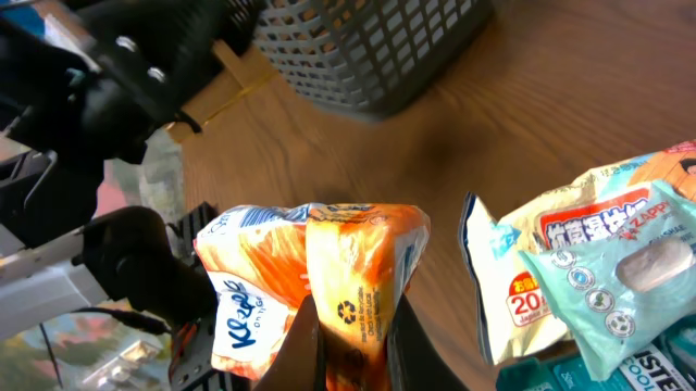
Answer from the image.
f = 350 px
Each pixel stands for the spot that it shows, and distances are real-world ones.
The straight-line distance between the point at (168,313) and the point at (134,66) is 273 mm.
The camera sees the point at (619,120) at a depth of 350 mm.
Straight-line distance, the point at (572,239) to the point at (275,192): 399 mm.
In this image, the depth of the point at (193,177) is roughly 710 mm.
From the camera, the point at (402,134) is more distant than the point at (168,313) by 117 mm.
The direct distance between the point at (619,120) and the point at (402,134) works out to 240 mm.
